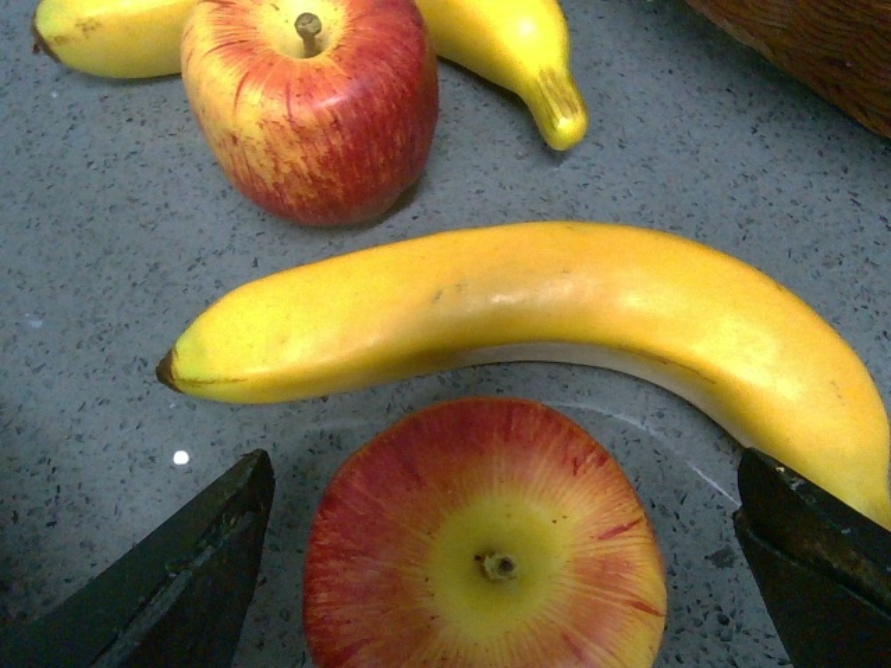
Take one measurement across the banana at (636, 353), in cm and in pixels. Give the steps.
Real span ≈ 15.7 cm
Edge pixels: (256, 281), (881, 400)
Span in the image = sqrt((881 - 256)^2 + (400 - 281)^2) = 636 px
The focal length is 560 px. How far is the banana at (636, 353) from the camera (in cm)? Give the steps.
Distance from the camera = focal length * real span / span in the image = 560 * 15.7 / 636 = 13.8 cm
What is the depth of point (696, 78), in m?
0.210
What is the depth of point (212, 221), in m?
0.186
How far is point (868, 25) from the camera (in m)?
0.174
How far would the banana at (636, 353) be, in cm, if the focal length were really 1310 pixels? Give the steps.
Distance from the camera = focal length * real span / span in the image = 1310 * 15.7 / 636 = 32.3 cm
